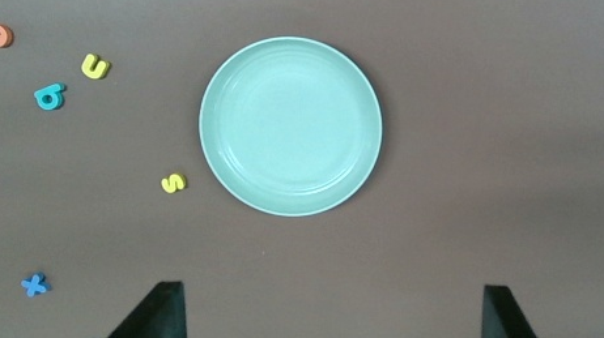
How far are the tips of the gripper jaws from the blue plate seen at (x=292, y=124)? 41.3 cm
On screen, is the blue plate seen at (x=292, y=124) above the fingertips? yes
